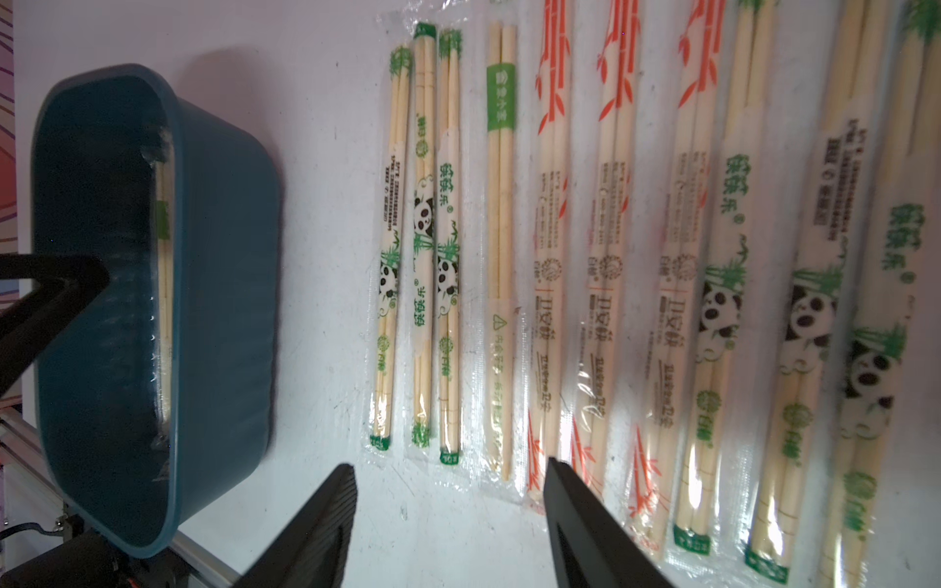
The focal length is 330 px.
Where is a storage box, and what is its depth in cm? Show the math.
Pixel: (224, 256)
Edges: (147, 555), (159, 74)
Size in the image = √((159 − 147)² + (555 − 74)²) = 481 px
True size ≈ 22.8 cm
Distance from the camera = focal length × true size ÷ size in the image = 330 × 22.8 ÷ 481 = 15.6 cm
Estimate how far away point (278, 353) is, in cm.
21.9
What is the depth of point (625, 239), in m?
0.135
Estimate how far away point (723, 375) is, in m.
0.123
